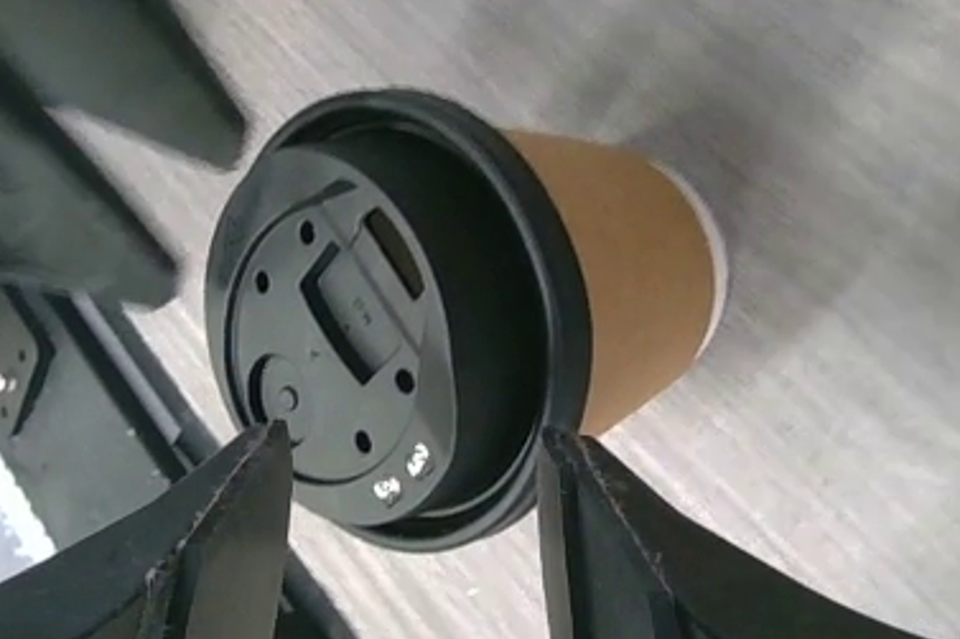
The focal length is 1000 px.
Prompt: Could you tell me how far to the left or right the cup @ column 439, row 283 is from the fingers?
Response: right by 3 millimetres

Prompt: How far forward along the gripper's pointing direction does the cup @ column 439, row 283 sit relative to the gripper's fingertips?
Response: 25 millimetres

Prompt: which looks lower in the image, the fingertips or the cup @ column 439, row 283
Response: the fingertips

